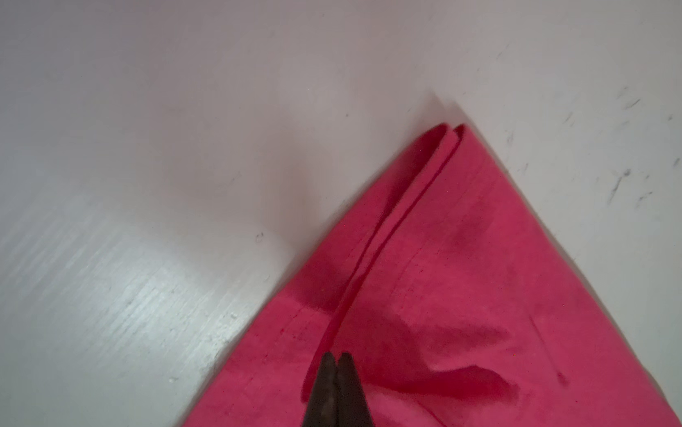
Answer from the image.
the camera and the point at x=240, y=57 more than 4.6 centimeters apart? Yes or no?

yes

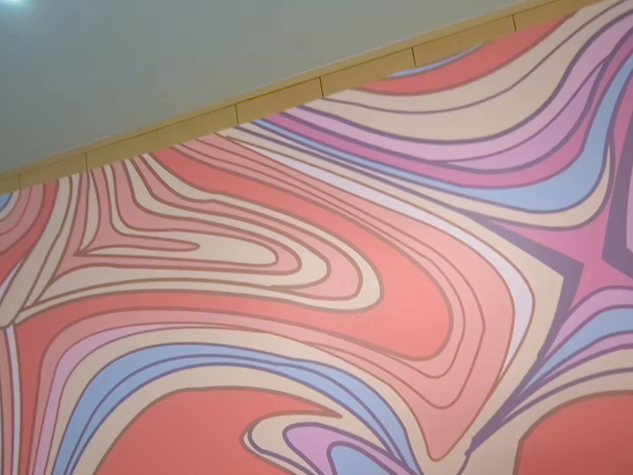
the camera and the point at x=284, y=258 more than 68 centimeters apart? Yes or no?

no

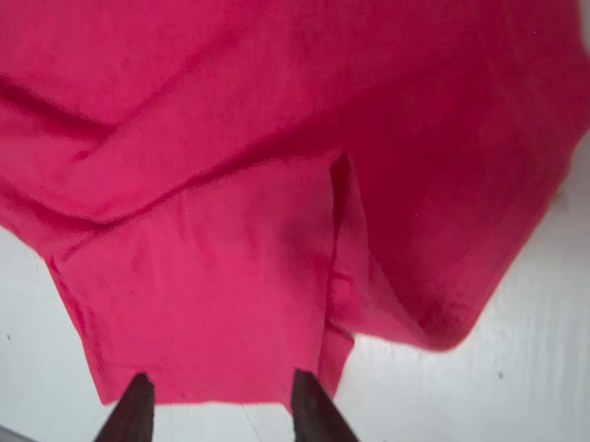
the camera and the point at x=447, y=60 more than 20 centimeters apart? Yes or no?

no

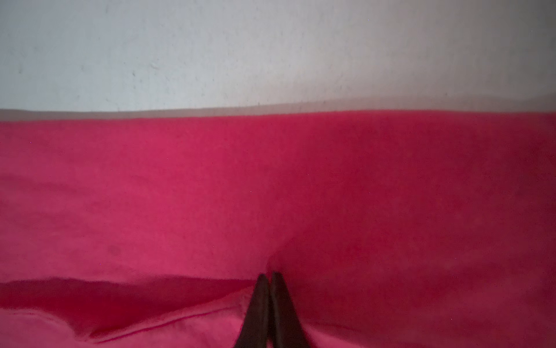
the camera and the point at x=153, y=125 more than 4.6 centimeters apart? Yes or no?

yes

